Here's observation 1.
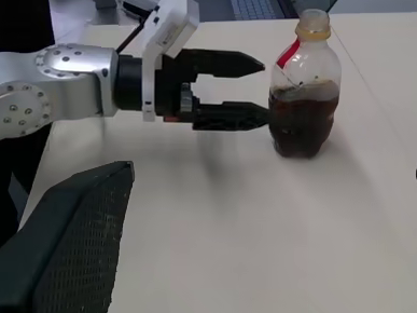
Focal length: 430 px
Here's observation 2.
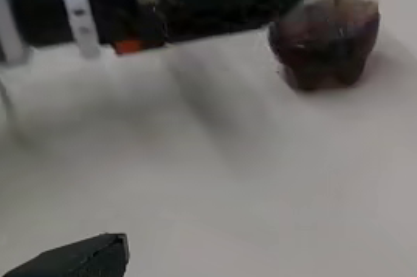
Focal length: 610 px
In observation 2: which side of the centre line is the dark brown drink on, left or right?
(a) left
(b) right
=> (b)
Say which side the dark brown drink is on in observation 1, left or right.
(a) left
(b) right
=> (b)
